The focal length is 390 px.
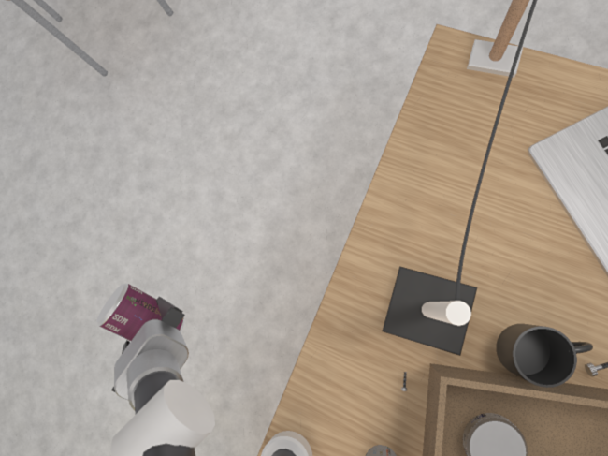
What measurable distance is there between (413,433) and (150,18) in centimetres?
188.0

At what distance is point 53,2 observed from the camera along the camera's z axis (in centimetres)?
188.2

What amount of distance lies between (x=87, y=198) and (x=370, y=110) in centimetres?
119.2

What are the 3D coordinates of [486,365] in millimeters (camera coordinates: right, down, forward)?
(290, 218, 604)

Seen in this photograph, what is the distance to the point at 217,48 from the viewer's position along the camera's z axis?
1.67 metres

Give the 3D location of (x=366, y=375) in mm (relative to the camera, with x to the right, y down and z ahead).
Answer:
(103, 244, 637)

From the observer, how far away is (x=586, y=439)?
556 mm

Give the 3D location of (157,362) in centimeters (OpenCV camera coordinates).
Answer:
(-16.0, 14.8, 43.2)

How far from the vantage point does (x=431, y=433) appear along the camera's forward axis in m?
0.53

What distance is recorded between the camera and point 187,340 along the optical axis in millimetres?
1458

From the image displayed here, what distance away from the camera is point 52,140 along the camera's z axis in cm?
174.1

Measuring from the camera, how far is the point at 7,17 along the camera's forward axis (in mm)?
1918

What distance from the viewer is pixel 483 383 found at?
49.4 centimetres

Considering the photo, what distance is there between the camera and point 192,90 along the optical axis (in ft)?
5.43
